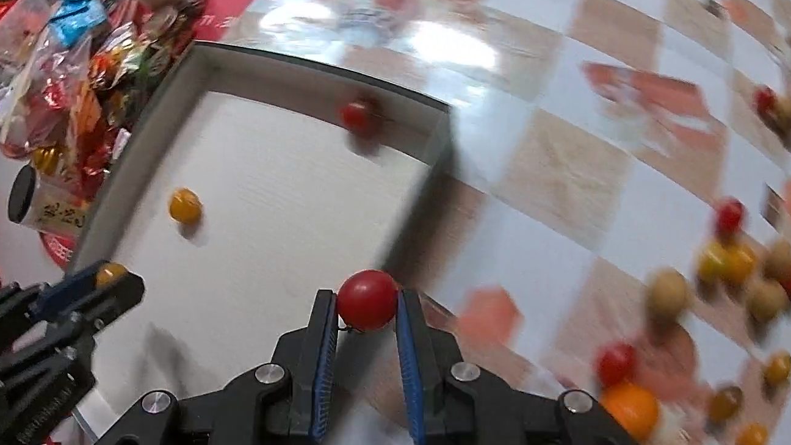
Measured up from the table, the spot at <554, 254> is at 0.0 cm.
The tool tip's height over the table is 6.3 cm.
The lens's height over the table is 19.3 cm.
